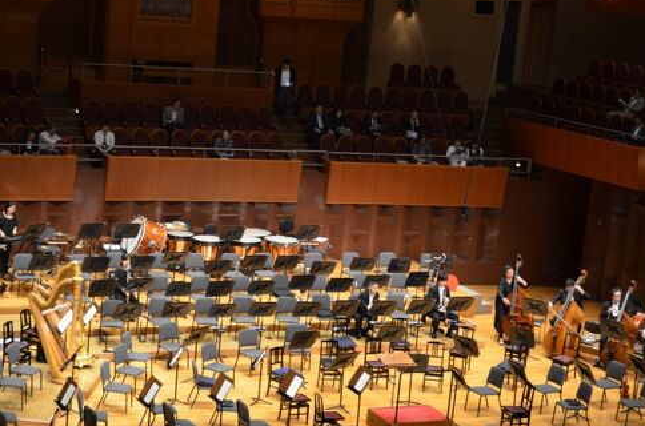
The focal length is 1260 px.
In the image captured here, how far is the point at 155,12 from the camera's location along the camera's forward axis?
64.1ft

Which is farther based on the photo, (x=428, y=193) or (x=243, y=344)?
(x=428, y=193)

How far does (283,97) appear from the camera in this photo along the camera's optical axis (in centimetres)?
1983

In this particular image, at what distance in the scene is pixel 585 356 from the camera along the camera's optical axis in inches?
649

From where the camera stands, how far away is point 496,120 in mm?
21634

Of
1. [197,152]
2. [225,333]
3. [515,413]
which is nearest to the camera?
[515,413]

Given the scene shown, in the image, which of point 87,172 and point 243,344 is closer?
point 243,344

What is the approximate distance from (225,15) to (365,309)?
7.49 metres

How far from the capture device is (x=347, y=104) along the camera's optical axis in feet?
66.8

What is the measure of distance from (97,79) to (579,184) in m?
7.93

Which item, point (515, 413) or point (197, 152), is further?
point (197, 152)

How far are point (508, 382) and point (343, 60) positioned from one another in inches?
340

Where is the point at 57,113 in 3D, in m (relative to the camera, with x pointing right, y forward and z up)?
(-3.90, 18.54, 1.46)

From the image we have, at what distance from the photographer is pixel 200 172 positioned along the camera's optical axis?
1813cm

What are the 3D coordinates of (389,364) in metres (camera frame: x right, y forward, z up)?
(0.74, 13.92, -1.66)

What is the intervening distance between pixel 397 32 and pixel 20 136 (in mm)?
7588

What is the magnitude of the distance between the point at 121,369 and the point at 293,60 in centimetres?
962

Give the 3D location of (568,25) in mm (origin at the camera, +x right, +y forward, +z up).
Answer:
(4422, 22931, 3369)

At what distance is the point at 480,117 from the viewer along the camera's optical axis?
2158cm

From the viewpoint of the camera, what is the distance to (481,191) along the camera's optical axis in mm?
19795

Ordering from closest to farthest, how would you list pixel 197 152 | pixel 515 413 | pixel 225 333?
1. pixel 515 413
2. pixel 225 333
3. pixel 197 152

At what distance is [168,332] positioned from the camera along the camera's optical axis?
13678 millimetres

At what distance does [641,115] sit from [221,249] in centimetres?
668
